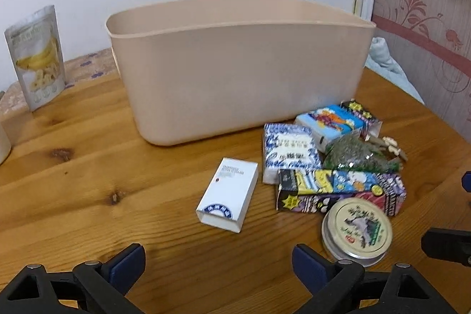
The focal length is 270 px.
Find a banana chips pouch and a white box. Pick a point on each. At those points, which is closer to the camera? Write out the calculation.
Banana chips pouch: at (32, 39), depth ≈ 29.0 cm
White box: at (223, 207), depth ≈ 19.2 cm
Compare the depths: 19.2 < 29.0
Answer: white box
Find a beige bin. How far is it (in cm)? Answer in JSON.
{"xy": [203, 68], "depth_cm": 19.9}
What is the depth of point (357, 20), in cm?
26.0
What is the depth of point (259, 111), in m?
0.258
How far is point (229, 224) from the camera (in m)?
0.190
